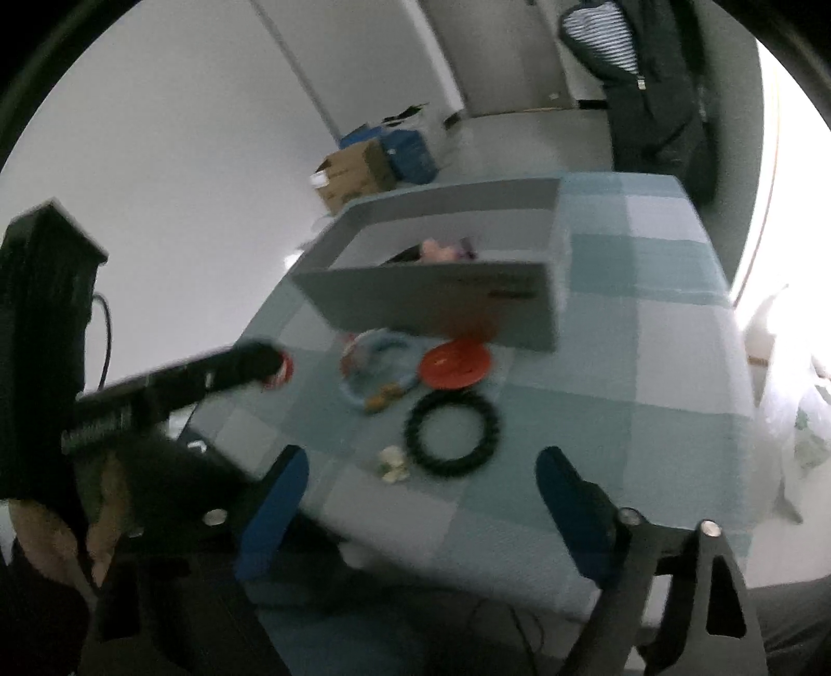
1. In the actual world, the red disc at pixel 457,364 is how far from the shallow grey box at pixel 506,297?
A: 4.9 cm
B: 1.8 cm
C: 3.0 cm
A: 4.9 cm
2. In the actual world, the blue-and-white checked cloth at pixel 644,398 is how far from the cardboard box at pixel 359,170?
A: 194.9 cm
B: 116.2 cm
B: 116.2 cm
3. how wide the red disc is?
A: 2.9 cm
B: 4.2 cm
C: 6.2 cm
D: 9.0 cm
B: 4.2 cm
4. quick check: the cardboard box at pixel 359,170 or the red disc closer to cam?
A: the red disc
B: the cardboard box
A: the red disc
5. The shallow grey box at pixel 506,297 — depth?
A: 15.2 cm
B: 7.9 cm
A: 15.2 cm
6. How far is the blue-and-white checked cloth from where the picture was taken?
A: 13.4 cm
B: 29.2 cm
A: 13.4 cm
